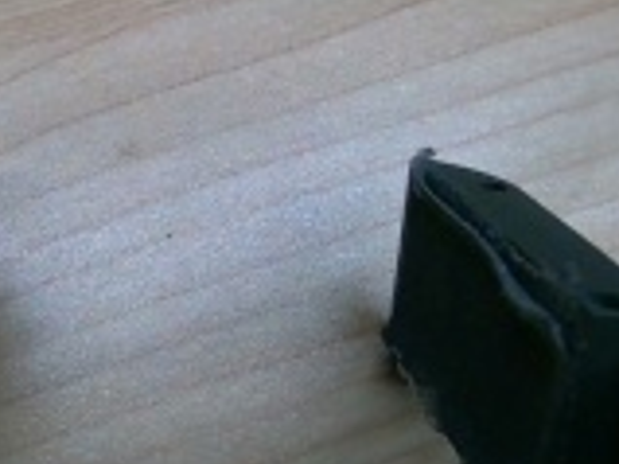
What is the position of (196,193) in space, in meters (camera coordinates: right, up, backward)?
(-0.016, 0.005, -0.117)

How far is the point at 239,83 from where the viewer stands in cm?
12.6

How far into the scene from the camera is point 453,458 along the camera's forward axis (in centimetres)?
11.0

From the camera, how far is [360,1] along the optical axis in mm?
137

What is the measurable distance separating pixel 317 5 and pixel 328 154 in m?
0.03

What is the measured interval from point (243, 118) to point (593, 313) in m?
0.06

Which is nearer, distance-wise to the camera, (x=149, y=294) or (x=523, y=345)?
(x=523, y=345)

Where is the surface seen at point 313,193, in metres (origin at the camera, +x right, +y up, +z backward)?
(0.000, 0.006, -0.121)

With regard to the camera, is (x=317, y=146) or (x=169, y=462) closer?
(x=169, y=462)

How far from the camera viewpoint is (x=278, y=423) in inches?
4.21

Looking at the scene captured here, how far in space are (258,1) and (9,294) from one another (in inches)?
2.40

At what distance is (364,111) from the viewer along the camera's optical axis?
0.13m

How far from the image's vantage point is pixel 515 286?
0.08 meters

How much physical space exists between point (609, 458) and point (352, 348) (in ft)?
0.13

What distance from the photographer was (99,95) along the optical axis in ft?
0.40

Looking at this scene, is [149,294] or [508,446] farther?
[149,294]

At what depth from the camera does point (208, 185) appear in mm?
118

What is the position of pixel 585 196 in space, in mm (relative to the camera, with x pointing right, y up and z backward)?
(37, 5, -131)

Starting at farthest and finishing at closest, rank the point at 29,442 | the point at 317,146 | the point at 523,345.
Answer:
the point at 317,146 > the point at 29,442 > the point at 523,345

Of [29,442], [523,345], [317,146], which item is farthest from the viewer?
[317,146]

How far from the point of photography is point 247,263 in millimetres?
115

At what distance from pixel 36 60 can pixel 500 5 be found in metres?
0.07
